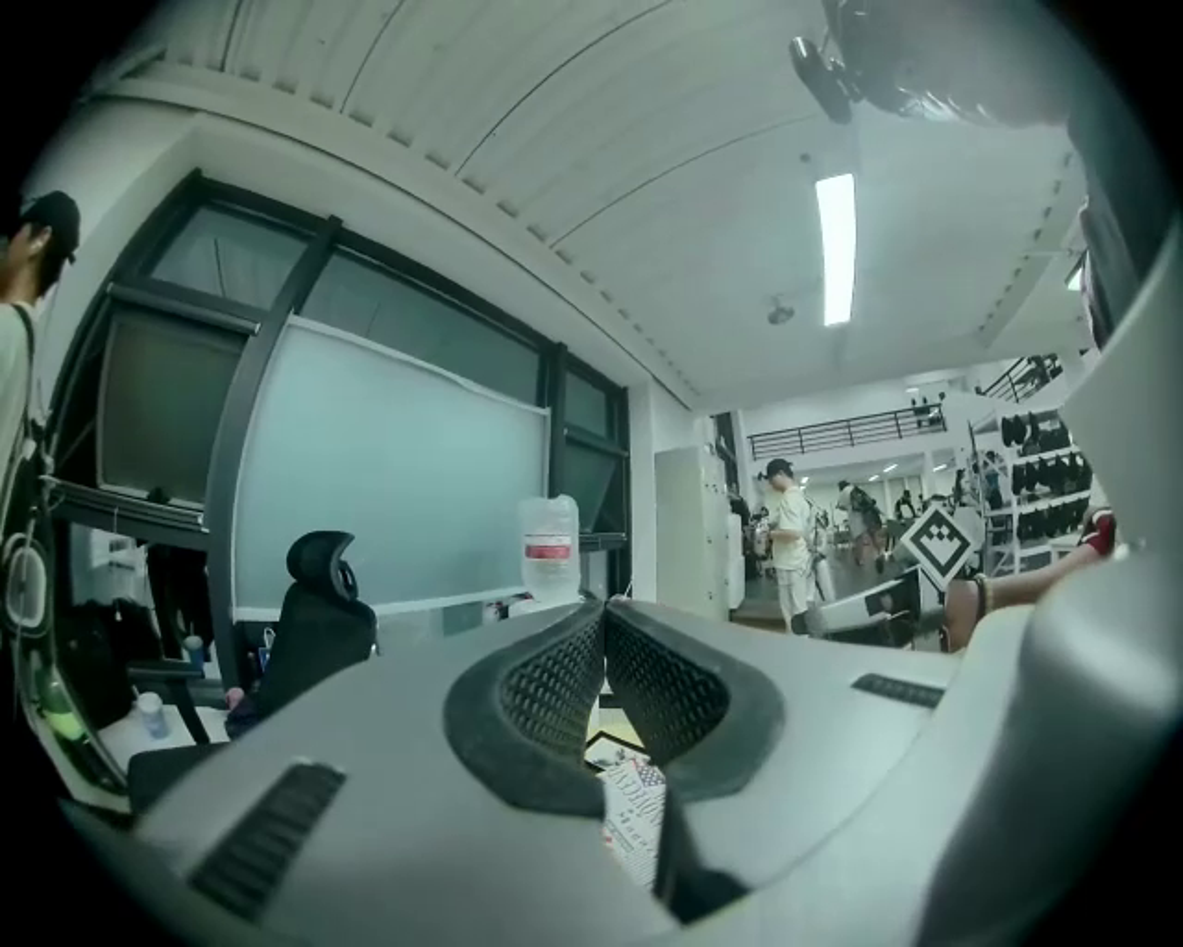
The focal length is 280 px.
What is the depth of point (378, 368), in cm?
109.2
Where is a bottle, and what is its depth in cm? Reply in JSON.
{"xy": [548, 520], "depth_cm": 113.8}
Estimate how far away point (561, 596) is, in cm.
112.1
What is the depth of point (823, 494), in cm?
613.2
